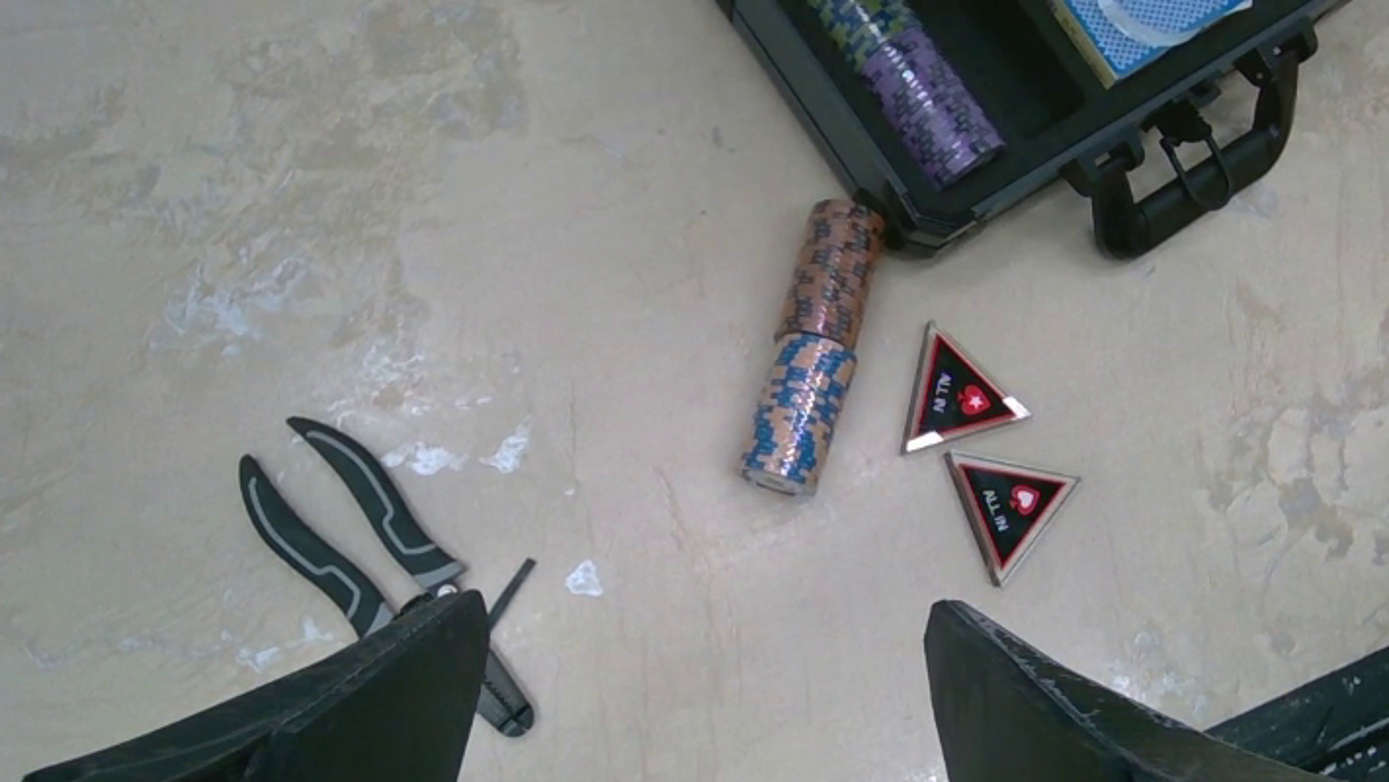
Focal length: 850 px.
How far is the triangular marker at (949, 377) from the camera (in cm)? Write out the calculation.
True size ≈ 5.7 cm
Edge pixels: (934, 323), (966, 432)
Size in pixels = √((966 − 934)² + (432 − 323)²) = 114 px
Depth = focal length × true size ÷ size in pixels = 850 × 5.7 ÷ 114 = 42.5 cm
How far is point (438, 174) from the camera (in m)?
0.416
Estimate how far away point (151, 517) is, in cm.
37.7
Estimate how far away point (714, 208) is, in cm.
43.0
